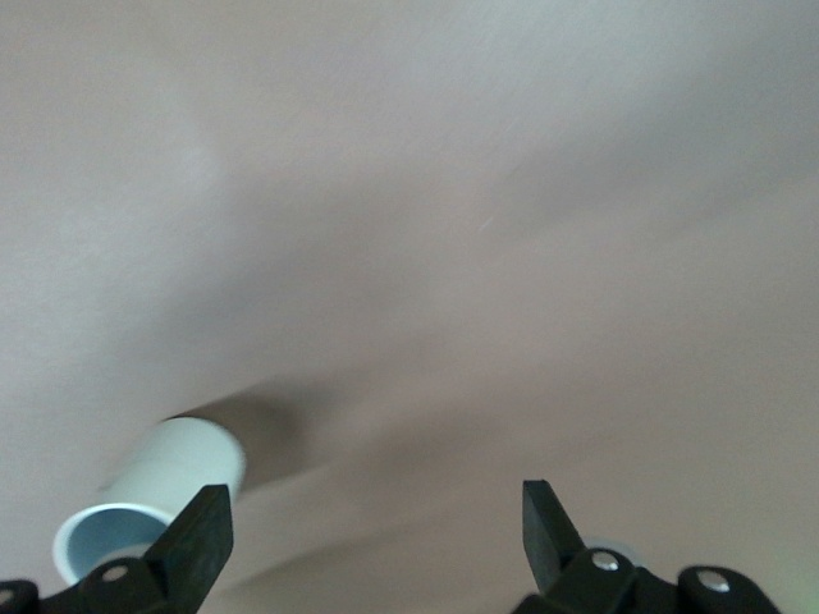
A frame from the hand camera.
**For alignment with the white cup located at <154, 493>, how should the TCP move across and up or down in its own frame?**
Go 14.3 cm to the left and 6.5 cm down.

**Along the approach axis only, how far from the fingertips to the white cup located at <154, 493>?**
12.5 cm forward.

